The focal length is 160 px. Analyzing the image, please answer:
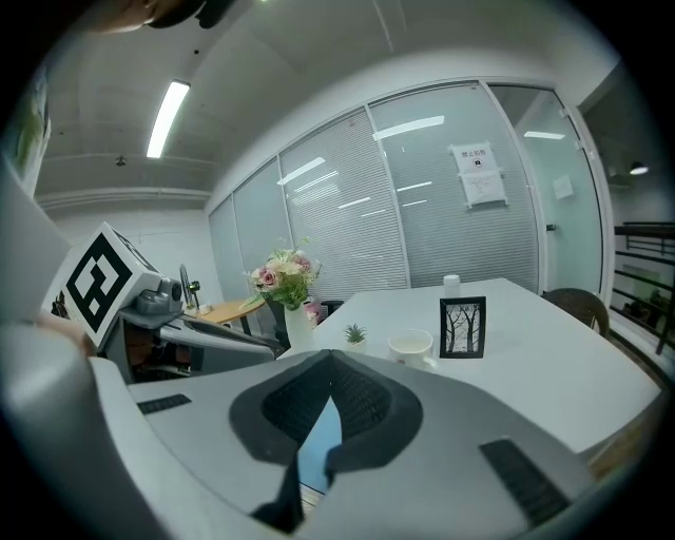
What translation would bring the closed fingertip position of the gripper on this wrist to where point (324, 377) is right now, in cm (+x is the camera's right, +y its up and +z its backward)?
(0.0, -1.7, 1.2)

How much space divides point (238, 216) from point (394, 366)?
264.4cm

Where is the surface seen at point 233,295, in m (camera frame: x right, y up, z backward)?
(-1.815, -0.429, -2.559)

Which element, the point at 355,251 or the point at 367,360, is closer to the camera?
the point at 367,360

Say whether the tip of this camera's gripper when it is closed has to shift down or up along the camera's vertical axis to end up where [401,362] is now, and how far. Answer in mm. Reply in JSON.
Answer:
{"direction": "down", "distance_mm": 137}

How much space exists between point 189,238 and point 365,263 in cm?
327.2

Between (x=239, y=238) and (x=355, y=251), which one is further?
(x=239, y=238)

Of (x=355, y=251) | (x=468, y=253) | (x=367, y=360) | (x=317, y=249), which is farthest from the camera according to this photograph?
(x=317, y=249)

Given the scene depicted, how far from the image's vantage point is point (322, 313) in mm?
1533

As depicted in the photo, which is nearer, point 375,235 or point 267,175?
point 375,235

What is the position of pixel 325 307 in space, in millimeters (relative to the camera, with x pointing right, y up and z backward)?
(-95, -350, -1539)

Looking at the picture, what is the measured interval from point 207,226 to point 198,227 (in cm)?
17.7

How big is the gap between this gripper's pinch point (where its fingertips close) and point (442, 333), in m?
0.375

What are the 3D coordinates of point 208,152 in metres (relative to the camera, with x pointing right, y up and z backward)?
(-2.387, 2.256, -2.094)

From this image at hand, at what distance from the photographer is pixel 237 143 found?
189.9 cm

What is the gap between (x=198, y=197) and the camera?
2.390 meters

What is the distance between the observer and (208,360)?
89mm

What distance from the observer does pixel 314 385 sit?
0.273 feet

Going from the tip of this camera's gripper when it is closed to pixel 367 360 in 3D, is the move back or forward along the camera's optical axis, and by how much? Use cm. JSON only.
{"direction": "back", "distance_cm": 1.7}

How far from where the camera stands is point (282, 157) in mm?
1559

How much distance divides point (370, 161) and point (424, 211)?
0.602 meters

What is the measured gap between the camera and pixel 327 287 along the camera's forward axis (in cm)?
155.9

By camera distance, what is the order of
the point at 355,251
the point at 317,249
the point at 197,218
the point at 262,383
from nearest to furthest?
the point at 262,383
the point at 355,251
the point at 317,249
the point at 197,218

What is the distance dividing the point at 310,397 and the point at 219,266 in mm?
3373

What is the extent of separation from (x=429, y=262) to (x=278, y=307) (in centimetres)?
127.7

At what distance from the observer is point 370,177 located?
1182 millimetres

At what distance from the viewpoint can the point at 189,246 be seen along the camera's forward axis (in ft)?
7.817
